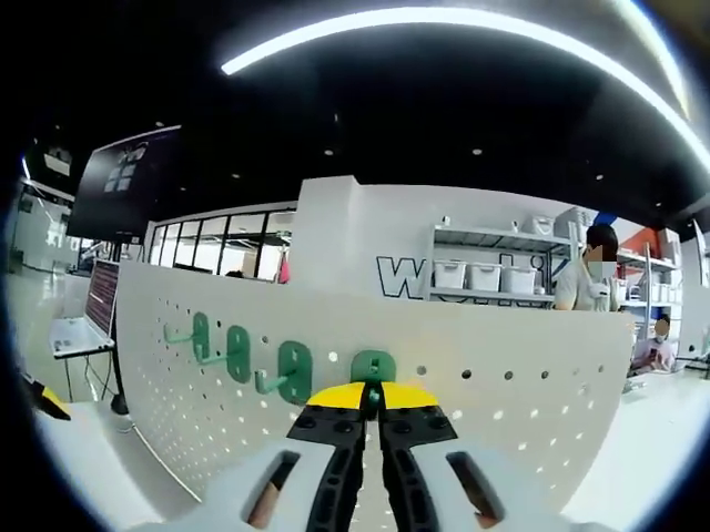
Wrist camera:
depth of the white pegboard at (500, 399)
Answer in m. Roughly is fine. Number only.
0.11

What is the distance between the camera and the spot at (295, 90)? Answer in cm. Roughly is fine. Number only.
167

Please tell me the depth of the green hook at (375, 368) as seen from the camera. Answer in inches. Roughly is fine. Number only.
5

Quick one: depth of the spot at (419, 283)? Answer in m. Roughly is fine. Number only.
2.50

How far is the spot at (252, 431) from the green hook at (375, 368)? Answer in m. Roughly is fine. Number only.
0.12

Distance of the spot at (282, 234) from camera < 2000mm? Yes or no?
No.

